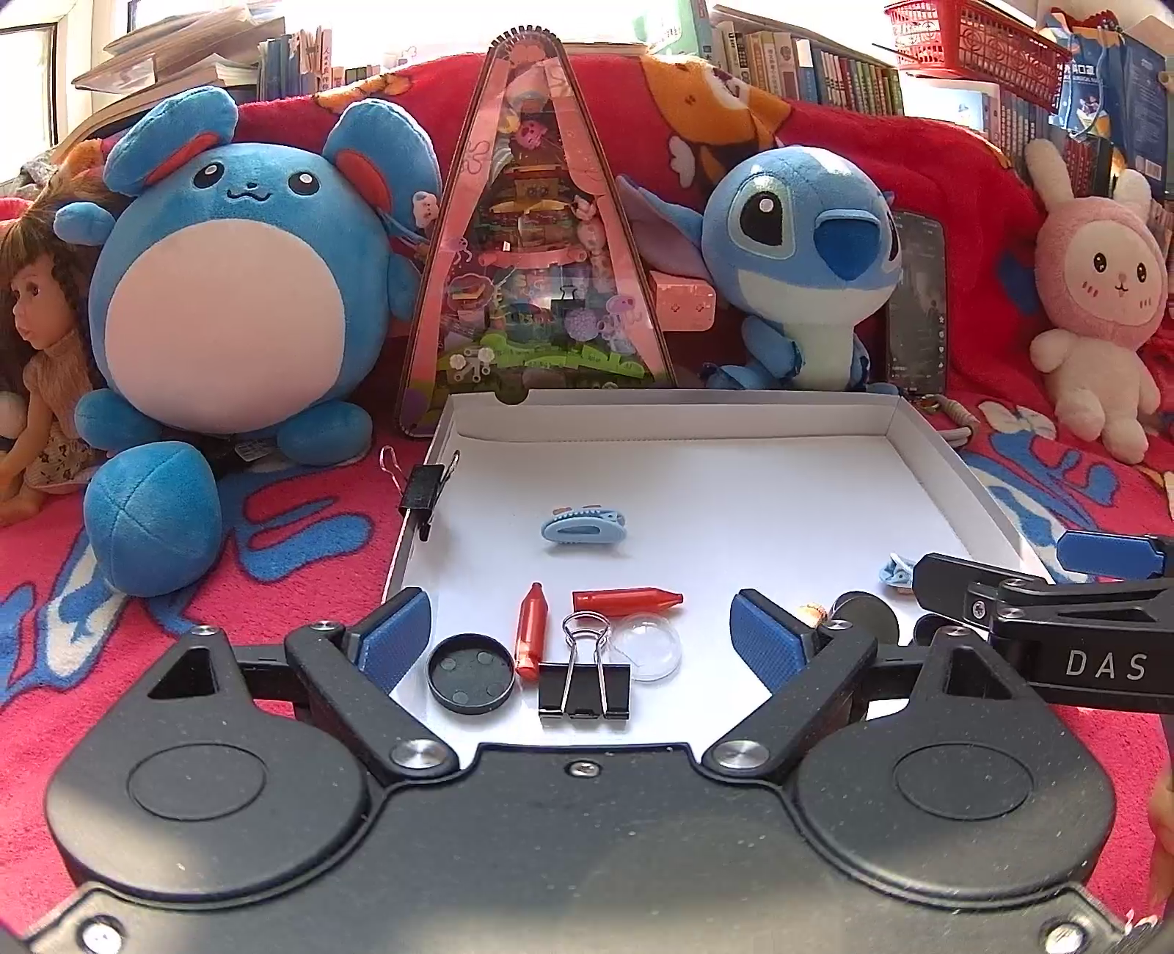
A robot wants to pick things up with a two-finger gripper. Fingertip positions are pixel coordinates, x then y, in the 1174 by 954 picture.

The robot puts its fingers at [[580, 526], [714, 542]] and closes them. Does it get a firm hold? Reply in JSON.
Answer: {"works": false, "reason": "finger_hits_object"}

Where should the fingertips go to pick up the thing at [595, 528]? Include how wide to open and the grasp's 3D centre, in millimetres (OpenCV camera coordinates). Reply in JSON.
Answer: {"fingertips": [[518, 525], [652, 542]], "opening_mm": 66, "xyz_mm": [1, 35, 262]}

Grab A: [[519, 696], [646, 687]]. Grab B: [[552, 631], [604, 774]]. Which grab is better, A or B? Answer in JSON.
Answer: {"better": "A", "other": "blocked"}

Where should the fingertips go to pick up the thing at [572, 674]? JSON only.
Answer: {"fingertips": [[581, 765], [589, 631]]}

